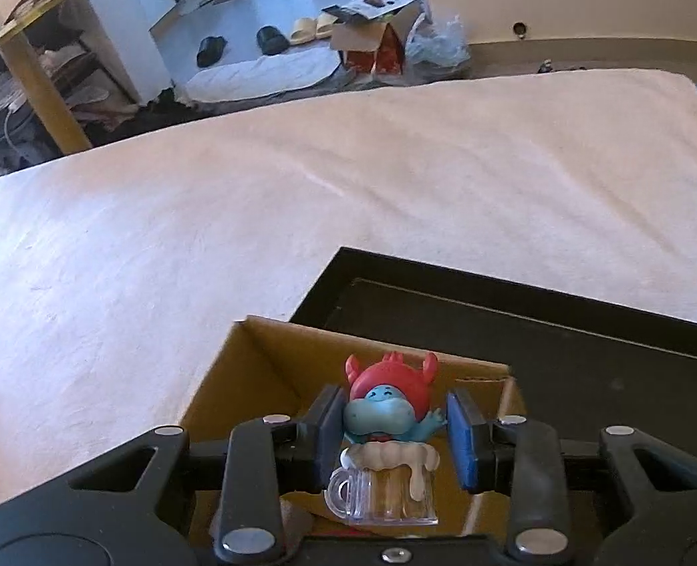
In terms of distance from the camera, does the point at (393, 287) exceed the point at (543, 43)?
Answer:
No.
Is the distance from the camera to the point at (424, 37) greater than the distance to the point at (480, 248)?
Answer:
Yes.
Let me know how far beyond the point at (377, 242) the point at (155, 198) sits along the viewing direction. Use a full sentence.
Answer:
Along the optical axis, the point at (155, 198) is offset behind the point at (377, 242) by 0.149 m.
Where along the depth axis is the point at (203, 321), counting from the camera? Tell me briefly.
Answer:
The camera depth at the point at (203, 321) is 0.420 m.
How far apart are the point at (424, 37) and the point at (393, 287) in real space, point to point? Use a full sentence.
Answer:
The 3D distance between the point at (424, 37) and the point at (393, 287) comes to 1.183 m.
